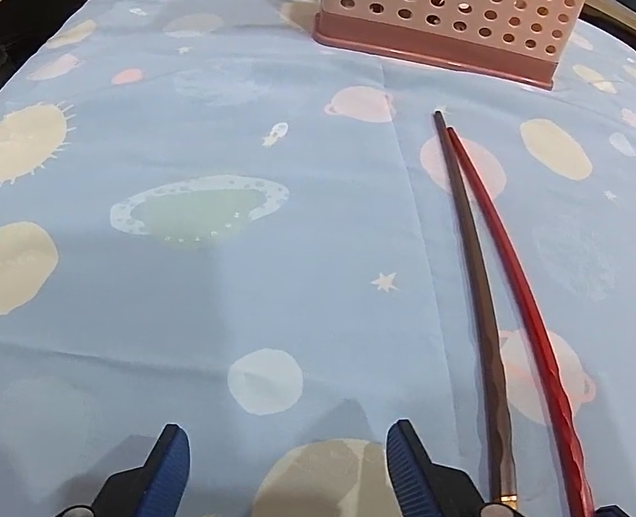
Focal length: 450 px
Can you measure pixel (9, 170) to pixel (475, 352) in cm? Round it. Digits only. 24
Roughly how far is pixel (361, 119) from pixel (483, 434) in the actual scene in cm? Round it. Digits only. 17
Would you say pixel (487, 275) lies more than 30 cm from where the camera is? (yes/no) No
